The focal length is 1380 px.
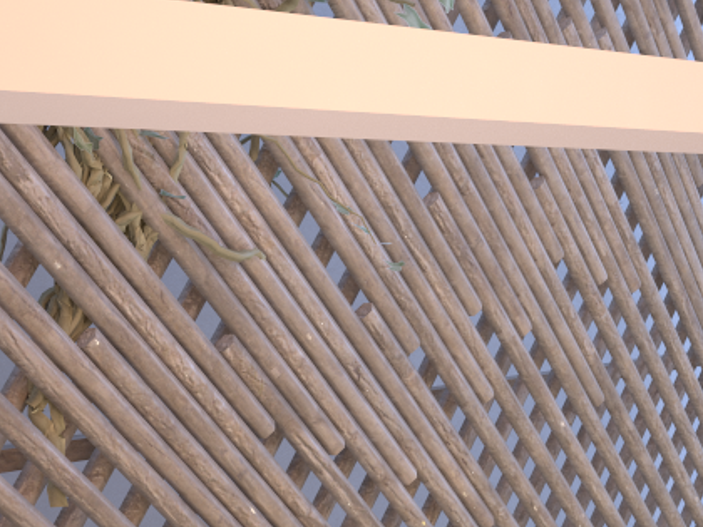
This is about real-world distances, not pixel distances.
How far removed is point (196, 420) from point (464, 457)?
63 cm

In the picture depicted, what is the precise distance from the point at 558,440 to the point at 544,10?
697mm

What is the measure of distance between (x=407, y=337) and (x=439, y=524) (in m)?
2.10

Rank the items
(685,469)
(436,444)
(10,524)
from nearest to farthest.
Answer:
(10,524)
(436,444)
(685,469)

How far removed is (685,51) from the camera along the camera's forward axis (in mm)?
3163

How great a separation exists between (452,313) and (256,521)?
57 cm

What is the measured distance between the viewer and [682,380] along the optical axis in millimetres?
3081

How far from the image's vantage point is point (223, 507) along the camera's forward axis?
2005 mm

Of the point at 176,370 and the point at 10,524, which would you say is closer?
the point at 10,524

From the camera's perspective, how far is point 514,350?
8.45 ft

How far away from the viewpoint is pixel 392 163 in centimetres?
233

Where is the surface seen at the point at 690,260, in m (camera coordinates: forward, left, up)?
(3.07, -0.69, 0.01)

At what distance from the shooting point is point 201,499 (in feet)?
6.47

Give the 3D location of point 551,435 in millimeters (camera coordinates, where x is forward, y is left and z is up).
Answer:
(2794, -388, -309)

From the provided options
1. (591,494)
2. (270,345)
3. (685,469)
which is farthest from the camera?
(685,469)

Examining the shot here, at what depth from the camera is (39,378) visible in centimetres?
179

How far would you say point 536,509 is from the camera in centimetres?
261

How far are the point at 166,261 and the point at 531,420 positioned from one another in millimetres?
949

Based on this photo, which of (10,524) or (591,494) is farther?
(591,494)

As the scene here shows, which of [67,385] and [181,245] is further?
[181,245]

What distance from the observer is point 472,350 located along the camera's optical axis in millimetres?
2486

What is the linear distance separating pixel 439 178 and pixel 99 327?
0.74 meters

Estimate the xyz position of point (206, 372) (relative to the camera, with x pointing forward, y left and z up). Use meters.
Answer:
(2.02, 0.20, -0.14)
